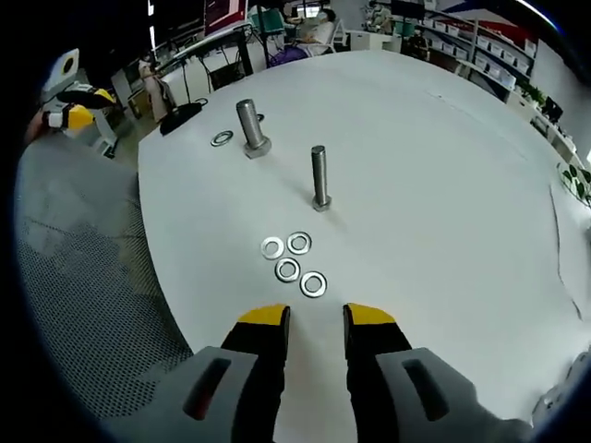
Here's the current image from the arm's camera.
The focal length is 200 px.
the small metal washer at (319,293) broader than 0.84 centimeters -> yes
